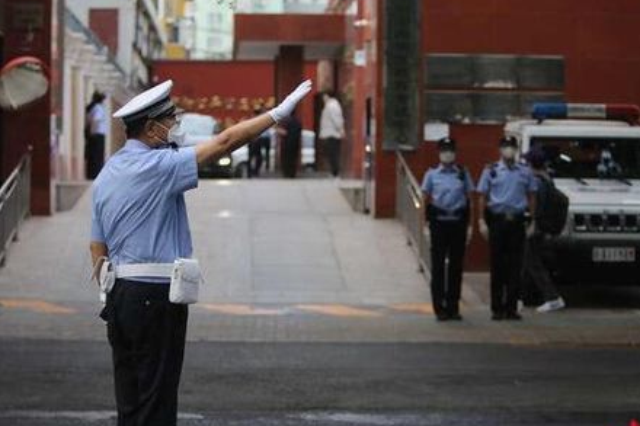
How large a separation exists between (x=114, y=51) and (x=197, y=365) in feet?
130

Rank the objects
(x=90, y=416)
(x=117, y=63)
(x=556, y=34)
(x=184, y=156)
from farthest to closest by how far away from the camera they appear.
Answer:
(x=117, y=63), (x=556, y=34), (x=90, y=416), (x=184, y=156)

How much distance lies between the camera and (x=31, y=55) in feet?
68.6

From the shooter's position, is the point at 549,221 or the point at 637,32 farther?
the point at 637,32

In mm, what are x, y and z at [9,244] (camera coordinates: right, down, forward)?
(-4226, 436, 18803)

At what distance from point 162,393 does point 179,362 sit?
168 mm

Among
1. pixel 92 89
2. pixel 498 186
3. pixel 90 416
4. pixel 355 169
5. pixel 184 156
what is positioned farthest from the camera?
pixel 92 89

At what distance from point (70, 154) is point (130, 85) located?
71.2 feet

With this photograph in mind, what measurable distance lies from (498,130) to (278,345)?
8643 mm

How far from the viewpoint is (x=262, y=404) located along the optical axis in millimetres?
10176

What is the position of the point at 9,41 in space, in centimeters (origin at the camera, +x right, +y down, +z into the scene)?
(-469, -259, 2087)

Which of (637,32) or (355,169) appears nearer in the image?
(637,32)

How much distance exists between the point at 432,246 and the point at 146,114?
9408 mm

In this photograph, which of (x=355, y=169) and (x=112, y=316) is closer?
(x=112, y=316)

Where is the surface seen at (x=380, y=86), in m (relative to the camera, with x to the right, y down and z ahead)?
(0.94, -1.97, 21.27)

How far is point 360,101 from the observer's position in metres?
25.9

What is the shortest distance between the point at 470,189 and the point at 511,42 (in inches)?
263

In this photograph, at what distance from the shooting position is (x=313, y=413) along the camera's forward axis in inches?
386

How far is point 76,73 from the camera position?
30.4 meters

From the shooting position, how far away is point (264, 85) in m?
49.6

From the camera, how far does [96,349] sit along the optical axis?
13.0 m

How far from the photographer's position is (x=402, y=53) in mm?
21093

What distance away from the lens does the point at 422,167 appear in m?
21.3
